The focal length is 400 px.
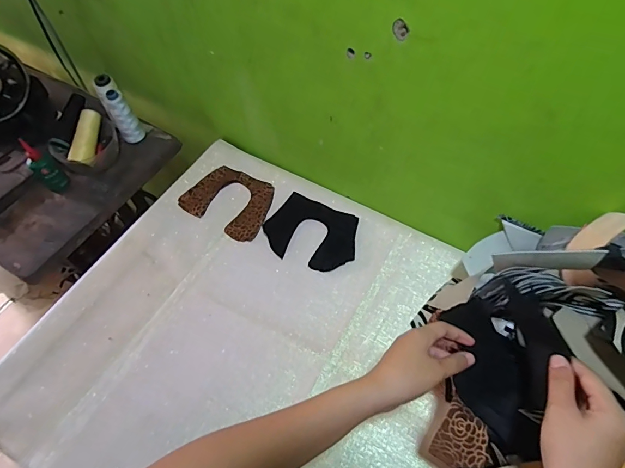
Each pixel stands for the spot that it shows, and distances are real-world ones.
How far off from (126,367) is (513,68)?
2.083 feet

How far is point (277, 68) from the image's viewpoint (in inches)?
24.10

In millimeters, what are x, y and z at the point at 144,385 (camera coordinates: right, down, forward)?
(-242, 218, 579)

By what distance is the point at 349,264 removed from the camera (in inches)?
26.40

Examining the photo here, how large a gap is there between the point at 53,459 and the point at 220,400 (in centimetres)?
22.8

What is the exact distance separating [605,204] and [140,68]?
2.705 feet

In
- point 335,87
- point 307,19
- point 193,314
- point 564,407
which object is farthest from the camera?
point 193,314

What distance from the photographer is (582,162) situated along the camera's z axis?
0.443m

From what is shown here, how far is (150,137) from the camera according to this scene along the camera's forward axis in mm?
858

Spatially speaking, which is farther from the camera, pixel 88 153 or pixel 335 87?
pixel 88 153

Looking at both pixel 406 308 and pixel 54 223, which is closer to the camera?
pixel 406 308

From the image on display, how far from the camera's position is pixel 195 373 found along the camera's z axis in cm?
58.9

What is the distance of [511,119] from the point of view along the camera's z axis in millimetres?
450

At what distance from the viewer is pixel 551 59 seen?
15.02 inches

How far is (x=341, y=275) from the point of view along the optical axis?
0.662m

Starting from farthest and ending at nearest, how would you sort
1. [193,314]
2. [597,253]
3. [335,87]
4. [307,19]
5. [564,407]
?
[193,314], [335,87], [307,19], [597,253], [564,407]

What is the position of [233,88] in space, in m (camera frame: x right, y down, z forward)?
(-0.138, -0.255, 0.703)

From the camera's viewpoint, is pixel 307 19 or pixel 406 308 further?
pixel 406 308

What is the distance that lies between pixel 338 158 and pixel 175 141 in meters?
0.385

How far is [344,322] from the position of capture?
0.619 meters

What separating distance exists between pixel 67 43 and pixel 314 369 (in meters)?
0.845

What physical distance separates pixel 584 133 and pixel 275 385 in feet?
1.606

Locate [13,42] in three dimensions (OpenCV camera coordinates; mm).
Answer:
(-764, -489, 1028)
